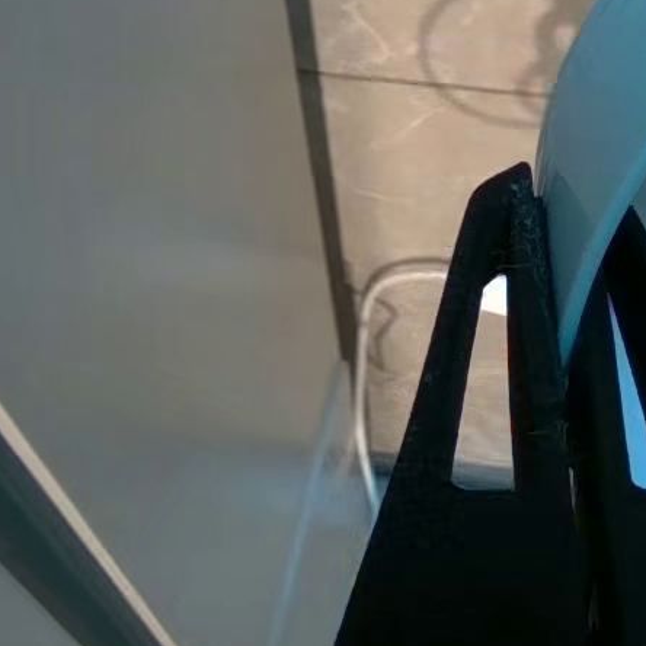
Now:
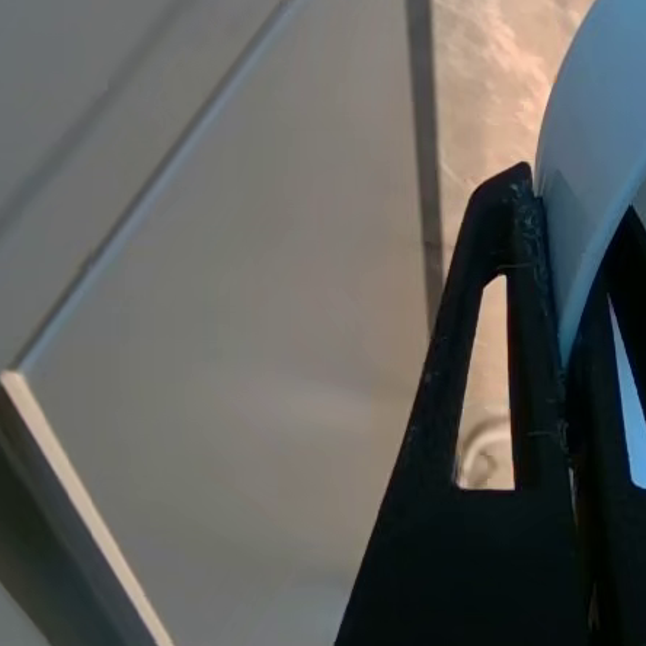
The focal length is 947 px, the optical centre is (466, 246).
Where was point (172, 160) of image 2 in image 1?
out of view
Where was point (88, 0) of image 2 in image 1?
out of view
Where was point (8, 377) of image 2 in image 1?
out of view
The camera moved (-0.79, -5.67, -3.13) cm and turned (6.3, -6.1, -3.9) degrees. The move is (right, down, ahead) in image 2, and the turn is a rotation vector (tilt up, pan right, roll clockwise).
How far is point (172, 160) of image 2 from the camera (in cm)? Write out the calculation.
In image 1: out of view, so can't triangulate
Depth by eye ≈ 30.3 cm
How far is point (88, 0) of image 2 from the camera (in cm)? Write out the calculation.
In image 1: out of view, so can't triangulate
Depth by eye ≈ 24.7 cm
